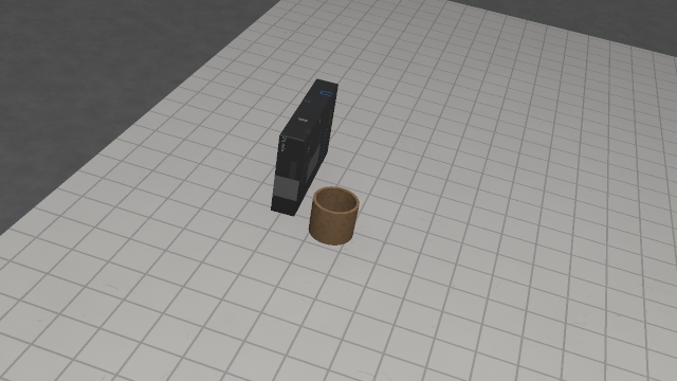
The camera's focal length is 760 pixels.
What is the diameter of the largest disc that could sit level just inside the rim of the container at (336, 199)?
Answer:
2.8 centimetres
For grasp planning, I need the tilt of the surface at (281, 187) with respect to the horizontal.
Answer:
90°
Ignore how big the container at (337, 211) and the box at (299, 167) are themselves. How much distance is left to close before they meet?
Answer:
1.3 centimetres
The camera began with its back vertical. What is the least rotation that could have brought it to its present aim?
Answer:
34°
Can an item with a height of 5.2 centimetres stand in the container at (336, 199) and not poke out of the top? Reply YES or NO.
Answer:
NO
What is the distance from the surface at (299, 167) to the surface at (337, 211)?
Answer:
4.6 centimetres
